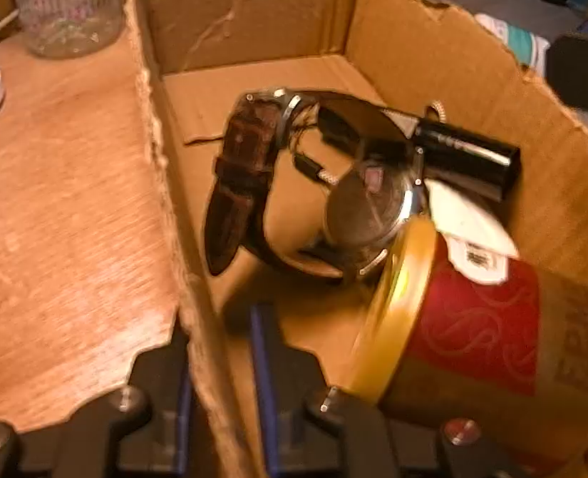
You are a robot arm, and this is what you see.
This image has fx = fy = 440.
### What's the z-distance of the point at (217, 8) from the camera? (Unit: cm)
Looks like 18.6 cm.

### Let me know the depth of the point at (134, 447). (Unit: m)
Somewhere near 0.070 m.

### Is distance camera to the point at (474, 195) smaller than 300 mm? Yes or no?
Yes

